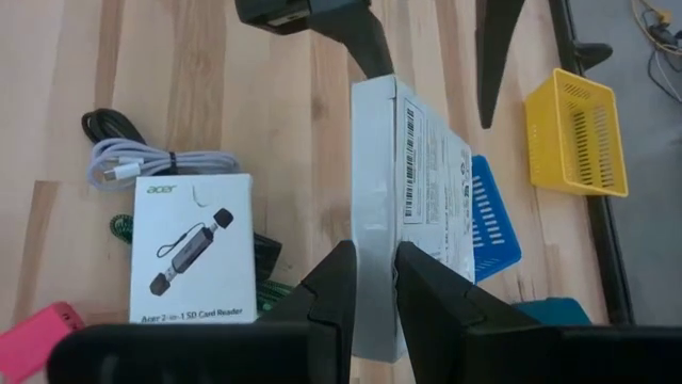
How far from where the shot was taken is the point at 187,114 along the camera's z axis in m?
0.317

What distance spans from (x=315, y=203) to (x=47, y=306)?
0.735ft

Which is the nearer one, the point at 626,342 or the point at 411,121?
the point at 626,342

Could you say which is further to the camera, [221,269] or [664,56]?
[664,56]

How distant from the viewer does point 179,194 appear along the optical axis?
260mm

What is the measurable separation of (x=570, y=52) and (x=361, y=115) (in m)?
0.572

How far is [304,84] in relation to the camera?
367 mm

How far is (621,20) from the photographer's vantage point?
2.309 metres

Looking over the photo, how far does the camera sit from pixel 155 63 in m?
0.317

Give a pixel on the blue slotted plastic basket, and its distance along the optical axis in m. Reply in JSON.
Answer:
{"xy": [492, 225], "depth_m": 0.365}

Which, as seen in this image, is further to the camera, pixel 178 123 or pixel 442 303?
pixel 178 123

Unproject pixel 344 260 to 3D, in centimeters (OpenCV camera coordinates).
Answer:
(0.1, 1.7, 8.9)

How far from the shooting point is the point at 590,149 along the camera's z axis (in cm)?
47.1

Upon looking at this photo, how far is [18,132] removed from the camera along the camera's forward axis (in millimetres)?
268

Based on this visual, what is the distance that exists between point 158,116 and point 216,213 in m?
0.118

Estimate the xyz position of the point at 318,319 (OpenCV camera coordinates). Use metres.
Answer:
(-0.004, 0.022, 0.060)

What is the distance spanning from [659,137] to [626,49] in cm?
61.0

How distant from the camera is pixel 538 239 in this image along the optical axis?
438mm
